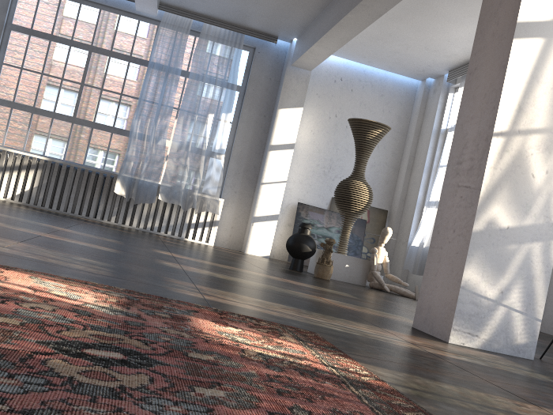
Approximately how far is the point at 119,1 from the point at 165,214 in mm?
3882

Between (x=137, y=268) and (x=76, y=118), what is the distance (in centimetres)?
844

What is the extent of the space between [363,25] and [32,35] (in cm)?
604

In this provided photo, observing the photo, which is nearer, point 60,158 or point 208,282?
point 208,282

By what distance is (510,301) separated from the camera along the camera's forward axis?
427cm

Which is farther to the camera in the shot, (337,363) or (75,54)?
(75,54)

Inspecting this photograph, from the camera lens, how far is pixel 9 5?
12.1m

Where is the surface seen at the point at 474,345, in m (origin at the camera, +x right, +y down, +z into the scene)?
(1.21, 0.84, 4.23)

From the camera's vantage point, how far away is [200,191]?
39.7 ft

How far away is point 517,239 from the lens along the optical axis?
14.0ft

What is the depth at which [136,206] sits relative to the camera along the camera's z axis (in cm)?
1226

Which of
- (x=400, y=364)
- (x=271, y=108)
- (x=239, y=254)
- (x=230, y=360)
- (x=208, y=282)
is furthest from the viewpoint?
(x=271, y=108)

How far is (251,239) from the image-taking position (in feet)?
41.3

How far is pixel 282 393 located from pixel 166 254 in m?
5.20

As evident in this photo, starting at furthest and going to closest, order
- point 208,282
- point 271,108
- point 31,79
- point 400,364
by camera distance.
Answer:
point 271,108 > point 31,79 > point 208,282 > point 400,364

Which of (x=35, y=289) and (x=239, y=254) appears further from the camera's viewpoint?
(x=239, y=254)

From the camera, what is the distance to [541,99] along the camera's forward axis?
431 cm

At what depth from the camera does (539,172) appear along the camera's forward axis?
4310 mm

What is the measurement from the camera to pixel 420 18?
1014 centimetres

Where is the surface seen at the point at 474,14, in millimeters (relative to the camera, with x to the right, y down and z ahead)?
(2712, -2643, 9516)

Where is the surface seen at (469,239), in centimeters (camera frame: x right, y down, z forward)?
(118, 19, 423)

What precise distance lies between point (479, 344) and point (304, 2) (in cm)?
756

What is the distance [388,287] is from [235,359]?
7.59 metres
